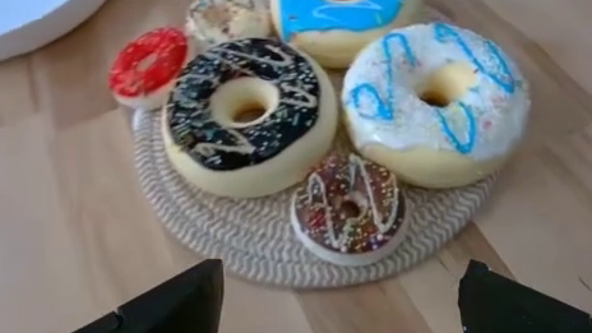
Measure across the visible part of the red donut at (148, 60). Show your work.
Real size ≈ 4.7 cm
Opposite edges: (125, 103), (170, 26)
Size in the image = sqrt((170 - 125)^2 + (103 - 26)^2) = 89 px
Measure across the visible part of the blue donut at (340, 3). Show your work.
Real size ≈ 6.3 cm
Opposite edges: (274, 22), (401, 22)
Size in the image = 401 - 274 = 127 px
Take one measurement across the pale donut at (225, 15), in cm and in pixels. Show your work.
Real size ≈ 4.6 cm
Opposite edges: (185, 27), (268, 6)
Size in the image = sqrt((268 - 185)^2 + (27 - 6)^2) = 86 px
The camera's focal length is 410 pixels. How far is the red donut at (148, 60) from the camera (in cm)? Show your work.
Depth = focal length * real size / size in the image = 410 * 4.7 / 89 = 21.7 cm
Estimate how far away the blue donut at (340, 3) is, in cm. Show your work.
Depth = focal length * real size / size in the image = 410 * 6.3 / 127 = 20.3 cm
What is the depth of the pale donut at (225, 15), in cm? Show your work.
Depth = focal length * real size / size in the image = 410 * 4.6 / 86 = 21.9 cm
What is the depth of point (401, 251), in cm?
17.3
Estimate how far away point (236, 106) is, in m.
0.187
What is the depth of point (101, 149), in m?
0.224
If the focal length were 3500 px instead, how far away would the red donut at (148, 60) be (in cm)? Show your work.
Depth = focal length * real size / size in the image = 3500 * 4.7 / 89 = 184.8 cm
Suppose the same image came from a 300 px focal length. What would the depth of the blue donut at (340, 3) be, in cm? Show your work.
Depth = focal length * real size / size in the image = 300 * 6.3 / 127 = 14.9 cm
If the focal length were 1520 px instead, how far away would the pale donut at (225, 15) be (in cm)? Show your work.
Depth = focal length * real size / size in the image = 1520 * 4.6 / 86 = 81.3 cm
